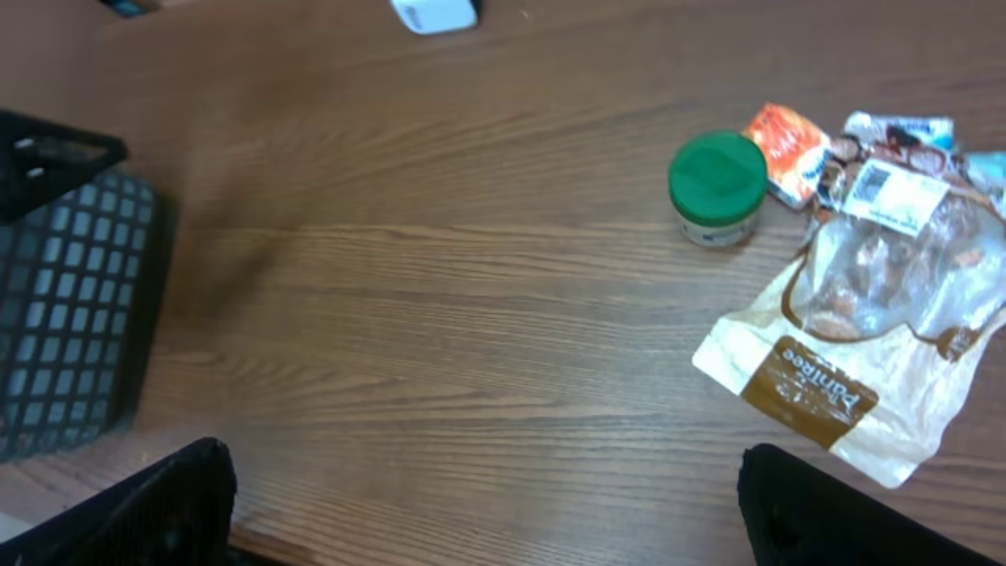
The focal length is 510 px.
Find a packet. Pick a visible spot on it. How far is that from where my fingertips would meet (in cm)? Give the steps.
Where the fingertips would meet: at (497, 468), depth ≈ 9.5 cm
Packet: at (851, 351), depth ≈ 34.3 cm
Ahead = object depth − fingertip depth = 34.3 − 9.5 = 24.8 cm
Right of the fingertips ≈ 23.9 cm
Down from the fingertips ≈ 1.3 cm
Straight-line distance = √(ahead² + right² + down²) = √(24.8² + 23.9² + 1.3²) = 34.5 cm
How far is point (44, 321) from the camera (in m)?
0.555
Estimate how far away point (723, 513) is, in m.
0.386
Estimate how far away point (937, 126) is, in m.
0.344
